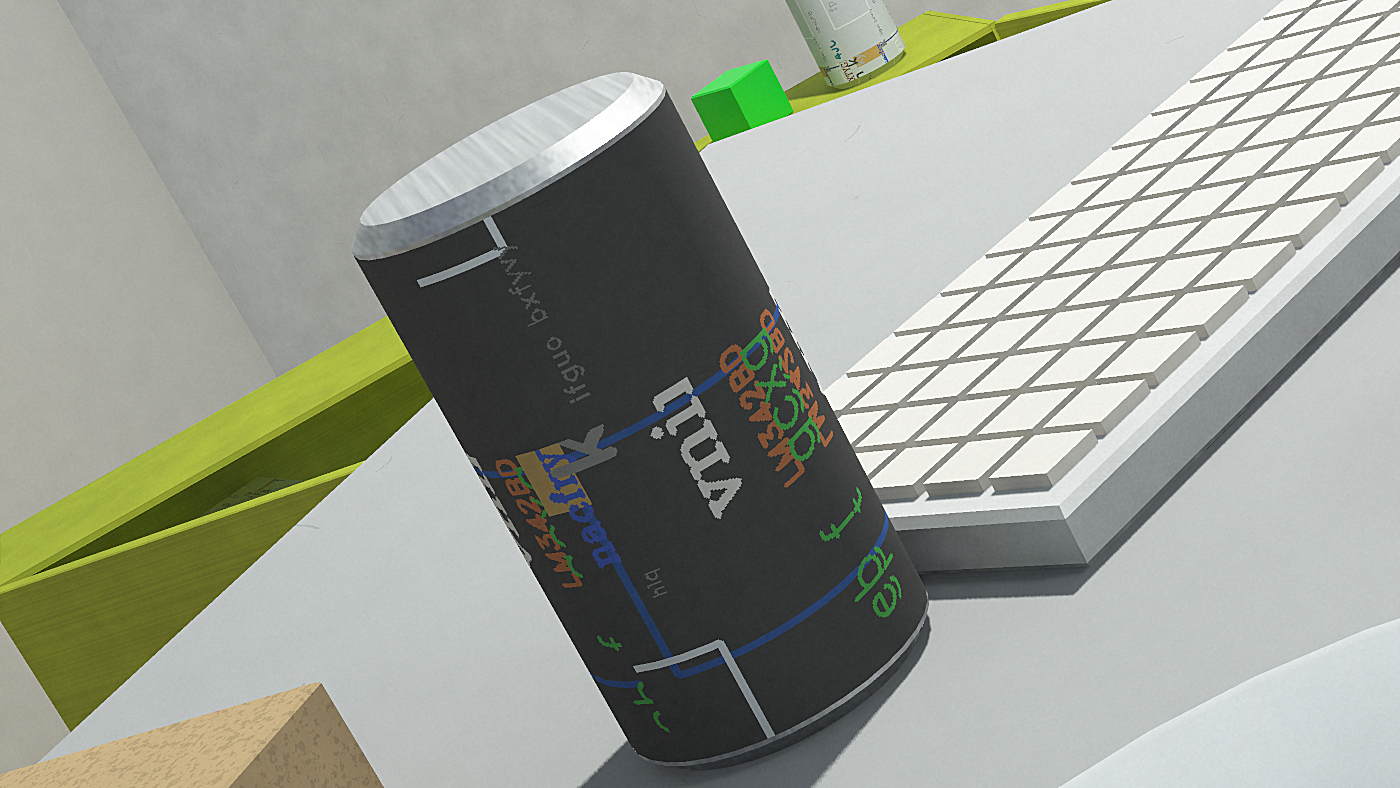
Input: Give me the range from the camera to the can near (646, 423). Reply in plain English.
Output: Relative to the camera, the can near (646, 423) sits at a depth of 49.2 cm.
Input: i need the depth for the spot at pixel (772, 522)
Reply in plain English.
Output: Relative to the camera, the spot at pixel (772, 522) sits at a depth of 50.2 cm.
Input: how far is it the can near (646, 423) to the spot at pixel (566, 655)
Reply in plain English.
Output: The vector from the can near (646, 423) to the spot at pixel (566, 655) has a length of 13.8 cm.
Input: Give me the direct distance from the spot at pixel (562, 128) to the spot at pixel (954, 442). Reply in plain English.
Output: The vector from the spot at pixel (562, 128) to the spot at pixel (954, 442) has a length of 12.6 cm.
